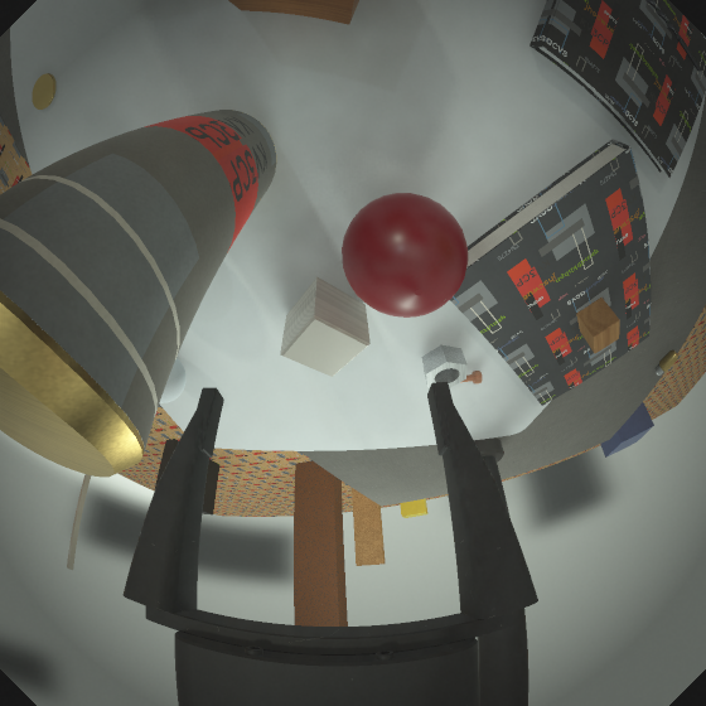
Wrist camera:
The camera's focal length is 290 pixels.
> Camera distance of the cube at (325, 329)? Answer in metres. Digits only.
0.15
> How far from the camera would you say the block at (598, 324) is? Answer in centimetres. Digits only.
16
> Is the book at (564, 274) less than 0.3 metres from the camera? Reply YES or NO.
YES
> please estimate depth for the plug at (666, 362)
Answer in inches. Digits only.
10
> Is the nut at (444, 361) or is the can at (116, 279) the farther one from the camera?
nut
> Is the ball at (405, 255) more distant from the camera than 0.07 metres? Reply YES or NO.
YES
